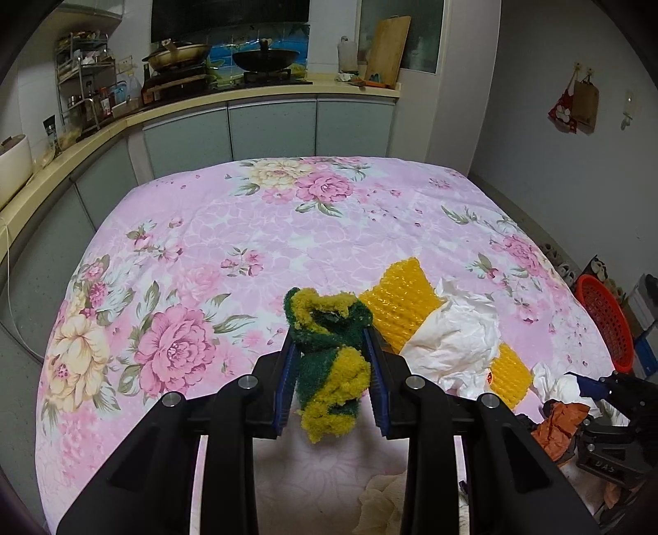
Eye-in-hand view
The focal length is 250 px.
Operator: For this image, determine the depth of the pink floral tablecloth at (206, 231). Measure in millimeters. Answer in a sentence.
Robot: The depth of the pink floral tablecloth at (206, 231) is 259 mm.
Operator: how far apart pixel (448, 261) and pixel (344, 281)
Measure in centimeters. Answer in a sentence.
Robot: The distance of pixel (448, 261) from pixel (344, 281) is about 12.1 cm.
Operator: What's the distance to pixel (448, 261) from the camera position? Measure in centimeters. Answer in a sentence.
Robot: Pixel (448, 261) lies at roughly 25.3 cm from the camera.
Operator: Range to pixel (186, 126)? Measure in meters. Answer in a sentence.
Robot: Measured from the camera, pixel (186, 126) is 0.742 m away.
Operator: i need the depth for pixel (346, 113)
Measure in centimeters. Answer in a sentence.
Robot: The depth of pixel (346, 113) is 93.2 cm.
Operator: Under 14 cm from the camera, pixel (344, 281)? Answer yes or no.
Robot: No
